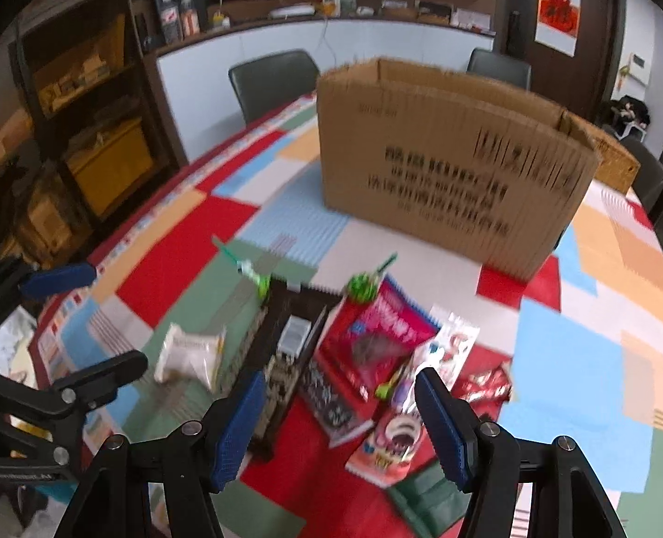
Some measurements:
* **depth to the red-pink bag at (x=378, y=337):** 18.0 cm
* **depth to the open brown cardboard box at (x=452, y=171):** 20.0 cm
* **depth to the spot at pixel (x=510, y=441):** 5.7 cm
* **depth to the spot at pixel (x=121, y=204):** 90.8 cm
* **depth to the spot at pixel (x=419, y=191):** 23.2 cm
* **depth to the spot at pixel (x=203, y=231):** 31.3 cm
